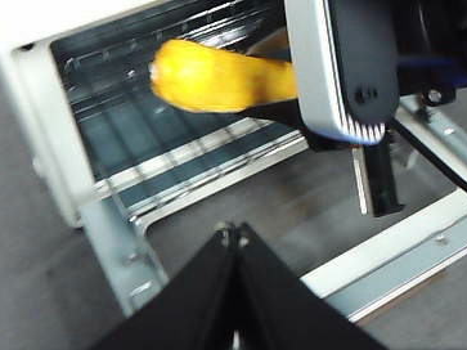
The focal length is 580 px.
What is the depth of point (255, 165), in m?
0.455
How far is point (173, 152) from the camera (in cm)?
42.5
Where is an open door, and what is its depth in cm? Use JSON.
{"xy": [444, 227], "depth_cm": 40.2}
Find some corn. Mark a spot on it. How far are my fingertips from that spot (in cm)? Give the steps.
Where the fingertips would meet: at (239, 264), depth ≈ 12.3 cm
Corn: at (219, 79), depth ≈ 27.6 cm
Forward = object depth − fingertip depth = 27.6 − 12.3 = 15.3 cm
Right of the fingertips ≈ -0.8 cm
Down from the fingertips ≈ -5.1 cm
Straight-line distance = √(forward² + right² + down²) = √(15.3² + (-0.8)² + (-5.1)²) = 16.1 cm
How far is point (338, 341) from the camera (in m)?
0.081
